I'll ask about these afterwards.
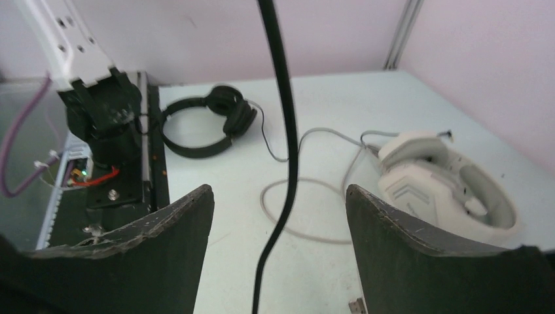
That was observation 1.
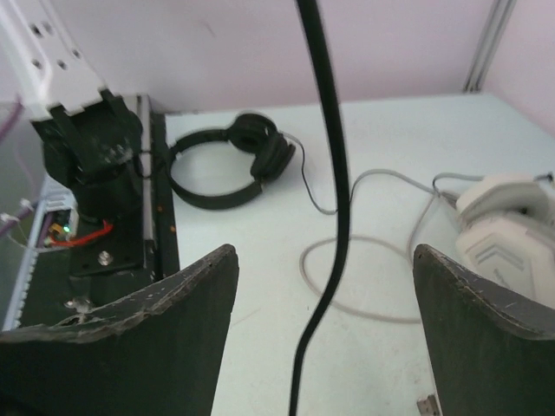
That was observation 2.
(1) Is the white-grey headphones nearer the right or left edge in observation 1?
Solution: right
